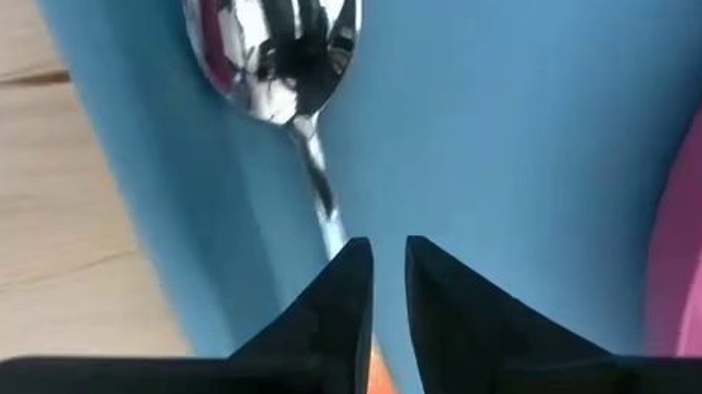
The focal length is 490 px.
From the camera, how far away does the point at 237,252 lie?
0.13 metres

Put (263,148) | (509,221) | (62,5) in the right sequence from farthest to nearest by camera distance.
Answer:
1. (509,221)
2. (263,148)
3. (62,5)

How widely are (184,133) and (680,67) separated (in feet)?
0.47

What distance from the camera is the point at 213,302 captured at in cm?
12.9

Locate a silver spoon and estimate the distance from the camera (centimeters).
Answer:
(274, 2), 9.2 centimeters

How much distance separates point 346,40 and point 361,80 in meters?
0.02

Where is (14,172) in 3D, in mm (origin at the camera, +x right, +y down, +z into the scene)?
(-75, -5, 105)

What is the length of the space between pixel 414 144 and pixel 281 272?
0.05 m

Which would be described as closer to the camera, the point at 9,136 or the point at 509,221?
the point at 9,136

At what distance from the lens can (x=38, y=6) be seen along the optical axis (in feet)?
0.30

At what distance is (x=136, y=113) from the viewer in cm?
10.1

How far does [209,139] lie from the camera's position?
11.1cm

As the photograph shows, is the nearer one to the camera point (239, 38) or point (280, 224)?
point (239, 38)

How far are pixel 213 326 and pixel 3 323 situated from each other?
53 mm

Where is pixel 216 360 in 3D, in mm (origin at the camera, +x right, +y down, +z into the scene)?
(-10, 12, 36)

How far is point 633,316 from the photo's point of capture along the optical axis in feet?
0.64

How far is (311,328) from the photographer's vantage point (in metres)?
0.07

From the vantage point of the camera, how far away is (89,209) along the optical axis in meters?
0.11
